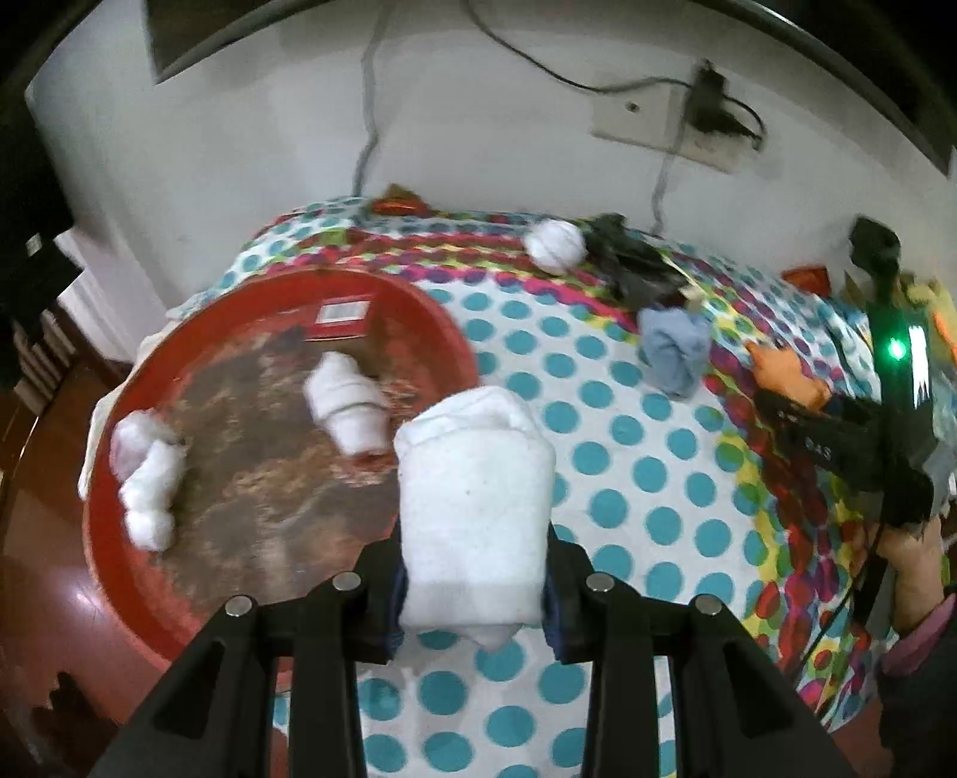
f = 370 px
Operator: To drag a cursor across this photo from the blue sock at pixel x=673, y=350 to the rolled white sock at pixel x=350, y=401, which way would you move the mouse, left or right?
Robot: left
Operator: Suppose an object were set at the exact midpoint of the rolled white sock at pixel x=350, y=401 and the white sock ball at pixel x=554, y=246. Would it show up right of the rolled white sock at pixel x=350, y=401 in the image?
Robot: yes
Operator: Turning the image 90 degrees clockwise, in which half would the dotted cloth at pixel x=628, y=479 land, top or bottom?
Robot: bottom
